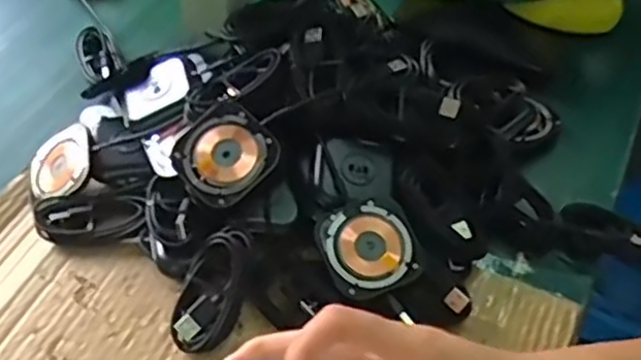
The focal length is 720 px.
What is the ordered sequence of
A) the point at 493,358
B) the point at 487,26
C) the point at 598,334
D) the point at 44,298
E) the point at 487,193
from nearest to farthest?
the point at 493,358 < the point at 44,298 < the point at 487,193 < the point at 487,26 < the point at 598,334

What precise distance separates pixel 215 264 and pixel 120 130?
0.435 feet

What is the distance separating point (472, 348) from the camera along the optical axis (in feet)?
1.126

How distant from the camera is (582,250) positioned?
1.630 ft

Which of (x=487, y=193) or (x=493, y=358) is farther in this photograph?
(x=487, y=193)

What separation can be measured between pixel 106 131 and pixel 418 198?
231 millimetres

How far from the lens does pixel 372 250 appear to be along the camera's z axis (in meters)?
0.450

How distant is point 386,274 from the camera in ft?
1.457

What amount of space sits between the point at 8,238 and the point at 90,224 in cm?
6.3

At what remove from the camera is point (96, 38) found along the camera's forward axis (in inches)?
24.84

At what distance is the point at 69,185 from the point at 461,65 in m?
0.322

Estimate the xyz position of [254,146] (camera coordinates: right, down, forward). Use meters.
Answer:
(-0.042, -0.020, 0.454)

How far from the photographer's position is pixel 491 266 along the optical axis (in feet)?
1.599

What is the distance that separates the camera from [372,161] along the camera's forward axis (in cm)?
48.6

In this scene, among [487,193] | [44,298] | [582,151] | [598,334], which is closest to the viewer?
[44,298]

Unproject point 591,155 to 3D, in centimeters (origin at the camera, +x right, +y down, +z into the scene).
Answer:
(21.3, -1.8, 57.8)

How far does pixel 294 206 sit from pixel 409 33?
20.7 cm

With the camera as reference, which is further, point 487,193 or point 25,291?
point 487,193

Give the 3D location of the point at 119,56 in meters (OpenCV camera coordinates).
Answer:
(-0.173, -0.106, 0.615)

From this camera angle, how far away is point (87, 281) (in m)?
0.461

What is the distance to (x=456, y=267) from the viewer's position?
47.5 cm

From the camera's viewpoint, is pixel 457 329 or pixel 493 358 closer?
pixel 493 358

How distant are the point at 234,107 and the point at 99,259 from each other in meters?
0.136
